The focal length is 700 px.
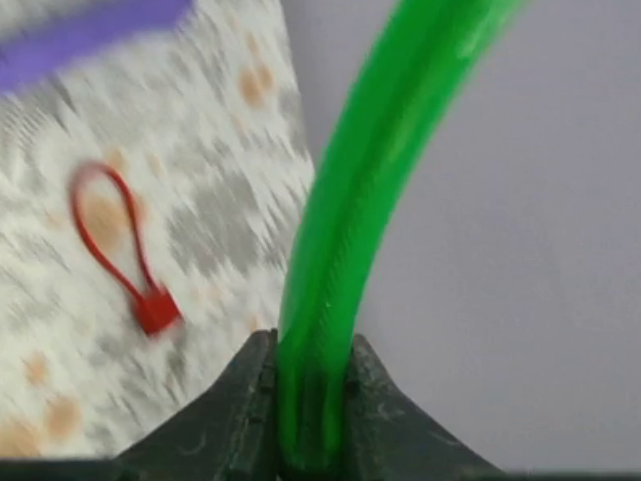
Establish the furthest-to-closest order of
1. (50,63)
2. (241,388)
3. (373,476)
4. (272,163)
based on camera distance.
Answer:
1. (272,163)
2. (50,63)
3. (241,388)
4. (373,476)

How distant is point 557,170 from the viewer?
2.483ft

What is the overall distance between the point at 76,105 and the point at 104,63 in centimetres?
5.1

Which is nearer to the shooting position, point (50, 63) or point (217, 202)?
point (50, 63)

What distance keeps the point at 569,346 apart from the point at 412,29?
75.8cm

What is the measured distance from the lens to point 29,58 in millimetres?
443

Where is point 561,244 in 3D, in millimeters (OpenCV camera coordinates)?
(265, 5, 767)

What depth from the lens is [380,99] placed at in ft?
0.31

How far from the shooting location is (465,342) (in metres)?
0.83

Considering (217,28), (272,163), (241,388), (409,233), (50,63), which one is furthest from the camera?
(409,233)

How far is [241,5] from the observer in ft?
2.43

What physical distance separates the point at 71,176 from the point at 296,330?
429mm

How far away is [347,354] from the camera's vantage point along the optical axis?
0.372ft

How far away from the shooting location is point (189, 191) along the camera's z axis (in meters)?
0.62

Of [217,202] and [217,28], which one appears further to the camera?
[217,28]

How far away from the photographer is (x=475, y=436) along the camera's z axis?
2.782ft

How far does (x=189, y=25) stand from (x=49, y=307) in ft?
1.05

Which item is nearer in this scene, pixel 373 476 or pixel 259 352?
pixel 373 476

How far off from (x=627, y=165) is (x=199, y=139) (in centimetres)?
44.0

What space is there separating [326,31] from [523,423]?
525 mm

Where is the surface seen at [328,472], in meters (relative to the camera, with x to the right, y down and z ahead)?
(0.001, 0.039, 0.114)

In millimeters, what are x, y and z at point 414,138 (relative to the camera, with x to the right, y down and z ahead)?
(13, -14, 95)

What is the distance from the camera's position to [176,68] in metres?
0.63
